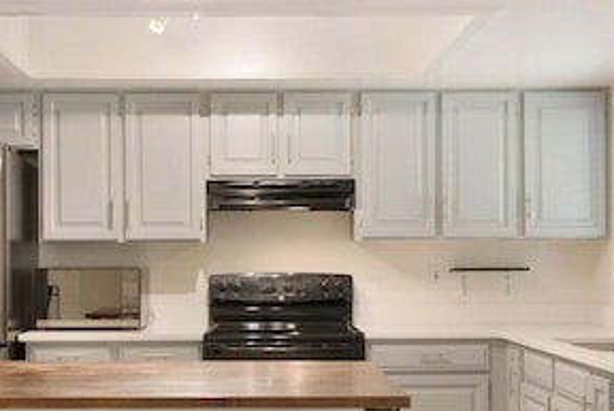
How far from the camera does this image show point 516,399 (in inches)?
166

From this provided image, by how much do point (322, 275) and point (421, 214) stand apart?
2.06 ft

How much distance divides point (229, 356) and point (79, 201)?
43.7 inches

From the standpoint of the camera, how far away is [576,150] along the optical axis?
187 inches

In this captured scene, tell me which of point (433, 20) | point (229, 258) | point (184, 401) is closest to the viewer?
point (184, 401)

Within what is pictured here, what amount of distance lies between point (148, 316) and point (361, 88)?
1.68m

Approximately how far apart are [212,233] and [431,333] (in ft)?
4.36

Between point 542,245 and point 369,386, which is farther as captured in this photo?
point 542,245

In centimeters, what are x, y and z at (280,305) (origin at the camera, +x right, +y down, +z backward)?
(-14, 54, -479)

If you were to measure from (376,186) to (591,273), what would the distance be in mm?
1348

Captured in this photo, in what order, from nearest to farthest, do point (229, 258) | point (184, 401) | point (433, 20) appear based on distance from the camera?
point (184, 401) → point (433, 20) → point (229, 258)

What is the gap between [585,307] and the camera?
500 centimetres

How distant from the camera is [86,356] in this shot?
426 cm

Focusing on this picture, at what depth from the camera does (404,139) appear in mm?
4686

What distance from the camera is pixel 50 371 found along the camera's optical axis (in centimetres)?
266

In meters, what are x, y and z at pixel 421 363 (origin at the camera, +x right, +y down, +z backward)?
(0.56, 0.78, -4.40)

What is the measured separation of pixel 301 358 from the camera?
14.4ft

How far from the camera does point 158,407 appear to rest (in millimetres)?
2167

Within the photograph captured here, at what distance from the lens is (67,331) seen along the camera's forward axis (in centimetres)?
443

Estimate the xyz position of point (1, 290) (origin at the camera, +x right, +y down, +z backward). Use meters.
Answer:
(-1.43, 0.40, -4.13)

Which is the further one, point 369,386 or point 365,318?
point 365,318

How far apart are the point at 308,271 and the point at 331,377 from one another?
2.44 m

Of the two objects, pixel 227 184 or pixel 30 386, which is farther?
pixel 227 184
